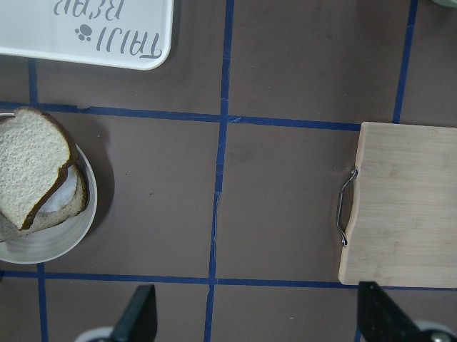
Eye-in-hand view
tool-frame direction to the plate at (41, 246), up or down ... Down
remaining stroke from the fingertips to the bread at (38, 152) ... 24.3 cm
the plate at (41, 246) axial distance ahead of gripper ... 28.3 cm
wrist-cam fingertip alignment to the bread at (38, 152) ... Left 24.1 cm; up 5.3 cm
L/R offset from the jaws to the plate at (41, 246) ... Left 26.9 cm
